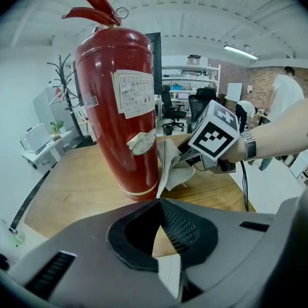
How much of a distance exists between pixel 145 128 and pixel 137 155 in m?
0.049

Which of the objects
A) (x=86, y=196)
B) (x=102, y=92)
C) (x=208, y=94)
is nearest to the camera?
(x=102, y=92)

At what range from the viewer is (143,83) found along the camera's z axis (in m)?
0.105

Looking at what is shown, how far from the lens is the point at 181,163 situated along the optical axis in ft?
0.737

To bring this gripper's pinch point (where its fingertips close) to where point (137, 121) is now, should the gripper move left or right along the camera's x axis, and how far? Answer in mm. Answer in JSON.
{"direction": "left", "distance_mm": 38}

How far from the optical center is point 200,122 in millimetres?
142

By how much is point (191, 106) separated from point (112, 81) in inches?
57.77

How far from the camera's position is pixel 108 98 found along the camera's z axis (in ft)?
0.316

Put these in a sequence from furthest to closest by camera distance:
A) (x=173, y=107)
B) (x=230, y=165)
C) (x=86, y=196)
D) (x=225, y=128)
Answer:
(x=173, y=107)
(x=86, y=196)
(x=230, y=165)
(x=225, y=128)

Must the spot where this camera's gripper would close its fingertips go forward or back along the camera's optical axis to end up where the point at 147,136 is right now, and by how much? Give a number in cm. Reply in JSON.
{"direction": "forward", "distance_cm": 4.4}

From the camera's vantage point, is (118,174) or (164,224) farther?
(118,174)

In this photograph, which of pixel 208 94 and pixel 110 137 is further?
pixel 208 94

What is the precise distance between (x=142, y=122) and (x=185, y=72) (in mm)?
3816

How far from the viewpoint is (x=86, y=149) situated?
57.6 centimetres

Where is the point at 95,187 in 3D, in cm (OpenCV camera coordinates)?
(-24.0, 14.0, 32.8)

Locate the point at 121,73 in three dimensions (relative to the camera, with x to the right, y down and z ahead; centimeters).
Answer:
(-4.0, -9.5, 8.2)

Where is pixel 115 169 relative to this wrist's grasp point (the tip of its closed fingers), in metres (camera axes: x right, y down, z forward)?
(-0.092, -0.018, 0.069)

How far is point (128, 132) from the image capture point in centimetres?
13.0

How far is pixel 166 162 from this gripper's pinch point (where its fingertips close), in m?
0.109

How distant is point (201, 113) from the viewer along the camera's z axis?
1239 mm

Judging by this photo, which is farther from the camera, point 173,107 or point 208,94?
point 173,107

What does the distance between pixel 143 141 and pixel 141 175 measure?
8.1 centimetres

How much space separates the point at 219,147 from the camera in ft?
0.443

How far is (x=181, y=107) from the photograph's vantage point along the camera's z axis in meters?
2.584

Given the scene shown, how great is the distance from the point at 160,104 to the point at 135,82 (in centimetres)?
323.4

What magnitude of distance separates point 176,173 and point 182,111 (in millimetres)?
2419

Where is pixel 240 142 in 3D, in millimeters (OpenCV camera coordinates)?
(166, -20, 131)
